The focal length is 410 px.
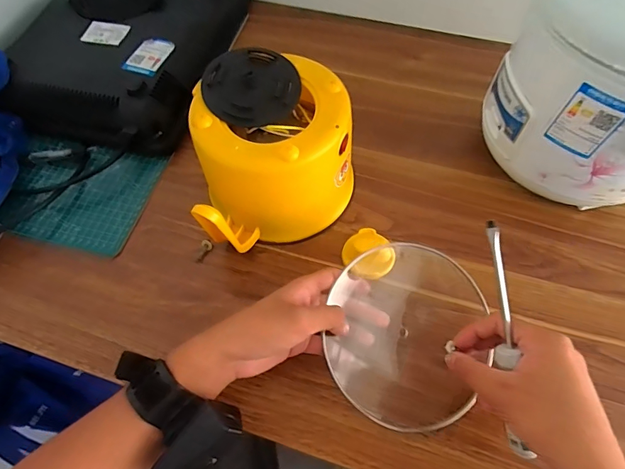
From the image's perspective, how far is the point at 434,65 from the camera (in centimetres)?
59.0

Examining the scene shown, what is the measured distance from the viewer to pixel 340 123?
0.372 metres

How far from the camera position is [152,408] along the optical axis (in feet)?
1.005

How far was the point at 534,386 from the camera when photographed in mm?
272

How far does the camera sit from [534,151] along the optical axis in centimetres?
41.2

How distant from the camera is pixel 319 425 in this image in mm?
359

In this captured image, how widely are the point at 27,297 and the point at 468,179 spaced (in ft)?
1.650

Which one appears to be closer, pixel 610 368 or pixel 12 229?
pixel 610 368

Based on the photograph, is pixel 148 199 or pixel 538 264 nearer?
pixel 538 264

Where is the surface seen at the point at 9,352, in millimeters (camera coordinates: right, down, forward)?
(-516, 201, 693)

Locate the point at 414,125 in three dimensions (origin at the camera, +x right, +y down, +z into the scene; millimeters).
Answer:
(129, -139, 517)

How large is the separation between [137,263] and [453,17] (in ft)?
1.945

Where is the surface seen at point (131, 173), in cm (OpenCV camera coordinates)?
(-22.1, -7.5, 49.6)

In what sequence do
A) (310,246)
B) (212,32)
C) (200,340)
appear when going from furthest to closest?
1. (212,32)
2. (310,246)
3. (200,340)

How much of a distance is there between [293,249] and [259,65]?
192 millimetres

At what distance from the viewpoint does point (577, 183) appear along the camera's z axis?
1.347 feet

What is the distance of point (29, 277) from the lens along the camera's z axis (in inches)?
17.18

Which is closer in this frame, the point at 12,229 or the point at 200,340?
the point at 200,340

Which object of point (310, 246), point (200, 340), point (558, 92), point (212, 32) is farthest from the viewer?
point (212, 32)

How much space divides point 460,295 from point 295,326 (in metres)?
0.191

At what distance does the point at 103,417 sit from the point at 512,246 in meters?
0.412

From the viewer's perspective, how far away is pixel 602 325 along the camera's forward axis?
0.382 meters

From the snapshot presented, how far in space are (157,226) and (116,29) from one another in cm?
29.4
